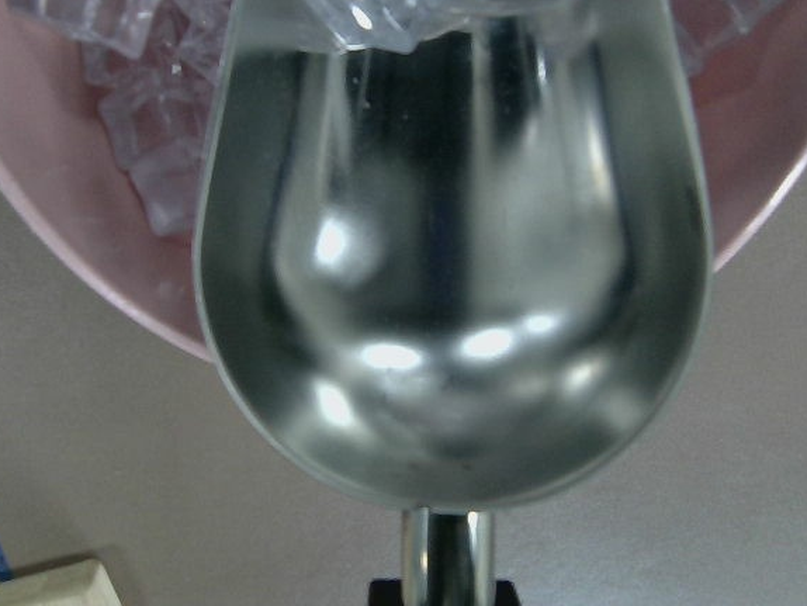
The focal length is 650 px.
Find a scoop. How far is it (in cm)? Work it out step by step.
Position in the image: (452, 246)
Edge pixels: (196, 268), (709, 268)
Size in the image = 709 - 196 = 513 px
True size: about 10.1 cm
Distance = focal length * true size / size in the image = 650 * 10.1 / 513 = 12.8 cm
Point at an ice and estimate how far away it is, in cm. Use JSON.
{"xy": [101, 7], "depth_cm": 15.4}
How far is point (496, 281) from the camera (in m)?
0.137
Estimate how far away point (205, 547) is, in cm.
27.8
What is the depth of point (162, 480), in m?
0.265
